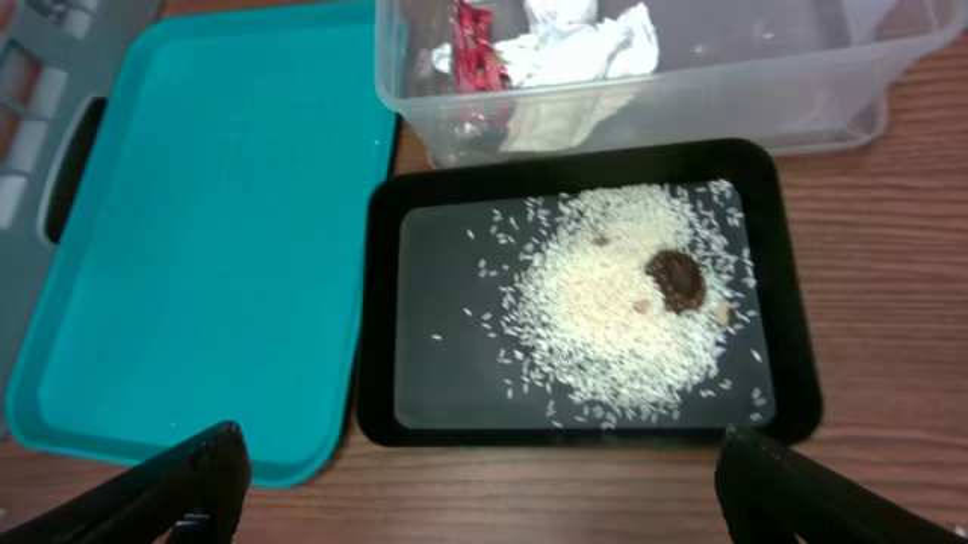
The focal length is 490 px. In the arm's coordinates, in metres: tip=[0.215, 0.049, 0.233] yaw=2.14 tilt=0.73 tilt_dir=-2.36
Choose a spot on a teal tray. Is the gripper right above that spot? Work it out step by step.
Teal tray: pixel (197, 324)
Where the gripper would land: (549, 423)
Error right in the image ≈ -0.282 m
Error up in the image ≈ 0.073 m
Image right, in the arm's axes = (cos(yaw), sin(yaw)) = (cos(2.14), sin(2.14)) = (-0.539, 0.842)
Image up, in the arm's axes = (-sin(yaw), cos(yaw)) = (-0.842, -0.539)
Move = error right · image right + error up · image up = -0.282 · (-0.539, 0.842) + 0.073 · (-0.842, -0.539) = (0.091, -0.277) m
Goal = tip + move = (0.215, 0.049) + (0.091, -0.277) = (0.306, -0.228) m
Distance to move = √(0.091² + (-0.277)²) = 0.292 m
Lined up (within 0.02 m)? 0.292 ≥ 0.02, so no
